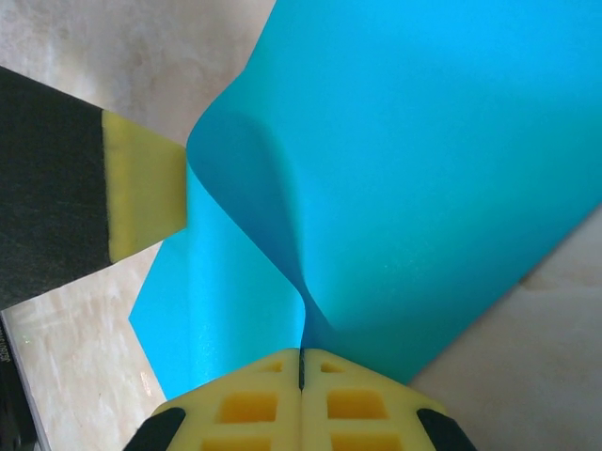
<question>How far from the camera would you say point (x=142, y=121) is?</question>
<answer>158 mm</answer>
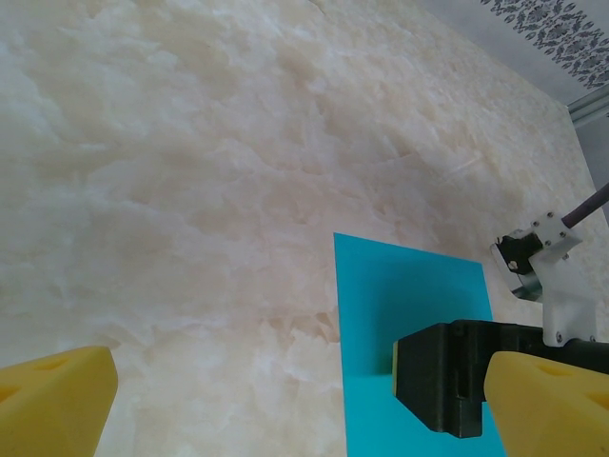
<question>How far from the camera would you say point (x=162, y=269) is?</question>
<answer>208 mm</answer>
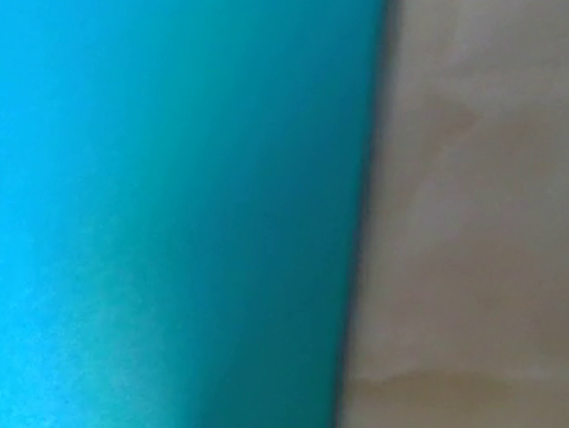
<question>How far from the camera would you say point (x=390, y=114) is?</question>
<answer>77 mm</answer>
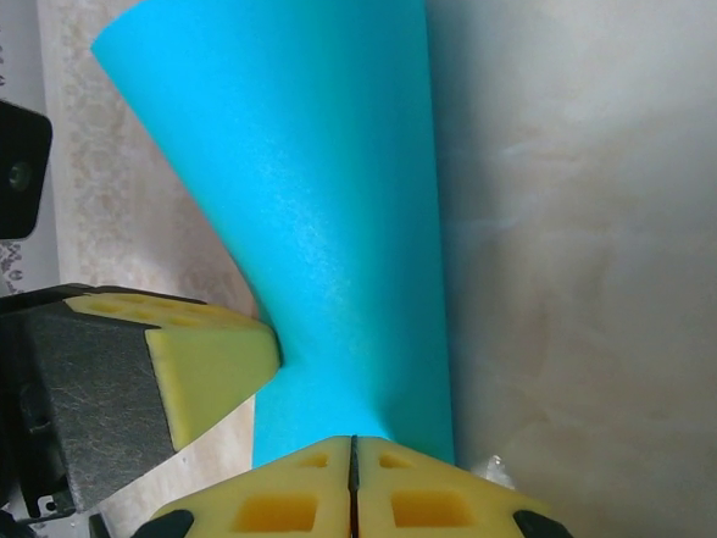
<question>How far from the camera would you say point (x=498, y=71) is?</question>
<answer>86 mm</answer>
